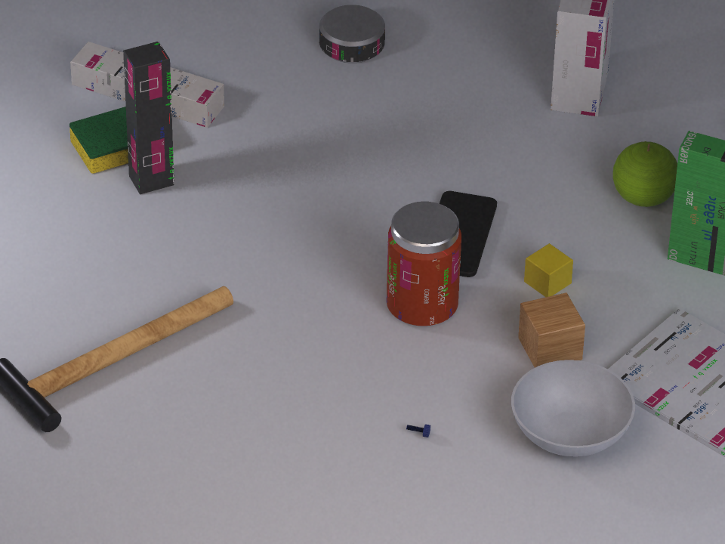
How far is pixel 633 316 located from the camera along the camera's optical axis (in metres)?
3.767

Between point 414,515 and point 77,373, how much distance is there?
433mm

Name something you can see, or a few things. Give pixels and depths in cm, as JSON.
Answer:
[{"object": "box", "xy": [185, 87], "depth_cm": 400.7}, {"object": "bolt", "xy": [423, 430], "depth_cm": 360.7}]

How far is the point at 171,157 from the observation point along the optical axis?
389.5 cm

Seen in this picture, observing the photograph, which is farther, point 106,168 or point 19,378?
point 106,168

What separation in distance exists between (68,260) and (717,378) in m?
0.787

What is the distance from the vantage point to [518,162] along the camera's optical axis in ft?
13.023

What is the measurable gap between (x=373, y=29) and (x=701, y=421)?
30.47 inches

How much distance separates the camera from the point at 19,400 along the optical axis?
11.891ft

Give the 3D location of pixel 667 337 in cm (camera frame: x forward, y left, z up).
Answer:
(372.8, -35.6, -7.6)

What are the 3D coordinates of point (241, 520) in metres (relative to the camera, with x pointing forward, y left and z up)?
(3.517, 0.133, -0.273)

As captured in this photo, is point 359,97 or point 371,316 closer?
point 371,316

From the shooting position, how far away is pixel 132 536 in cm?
349.7

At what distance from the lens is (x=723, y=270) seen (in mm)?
3816

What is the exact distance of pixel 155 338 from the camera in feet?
12.158

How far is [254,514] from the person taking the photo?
3.524 m

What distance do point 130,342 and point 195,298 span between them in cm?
12.5

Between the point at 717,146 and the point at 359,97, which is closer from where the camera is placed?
the point at 717,146
